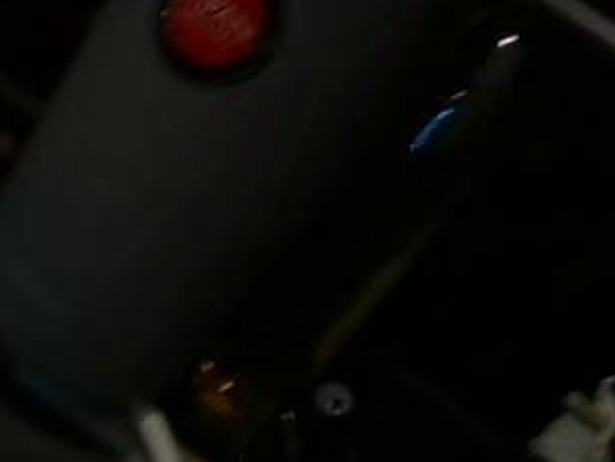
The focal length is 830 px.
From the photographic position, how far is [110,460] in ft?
1.165

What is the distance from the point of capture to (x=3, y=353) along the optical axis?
1.128 feet

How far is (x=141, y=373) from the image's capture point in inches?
14.12

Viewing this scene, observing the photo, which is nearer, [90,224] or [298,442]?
[298,442]

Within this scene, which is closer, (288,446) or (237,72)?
(288,446)

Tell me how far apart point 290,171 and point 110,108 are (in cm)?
7.4

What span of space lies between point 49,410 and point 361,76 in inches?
7.57

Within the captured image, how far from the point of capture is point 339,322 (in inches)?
15.92

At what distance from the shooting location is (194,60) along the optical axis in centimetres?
31.4

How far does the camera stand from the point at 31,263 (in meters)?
0.339

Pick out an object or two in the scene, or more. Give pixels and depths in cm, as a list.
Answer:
- grey flask (204, 119): 31.6 cm

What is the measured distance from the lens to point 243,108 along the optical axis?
1.037 ft

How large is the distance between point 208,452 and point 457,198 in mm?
169

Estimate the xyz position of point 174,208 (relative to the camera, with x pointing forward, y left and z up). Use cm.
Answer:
(32.7, 5.3, 0.9)

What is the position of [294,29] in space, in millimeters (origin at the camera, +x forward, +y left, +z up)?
(311, 6, 73)

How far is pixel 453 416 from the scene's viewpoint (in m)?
0.466

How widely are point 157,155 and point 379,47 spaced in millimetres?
93
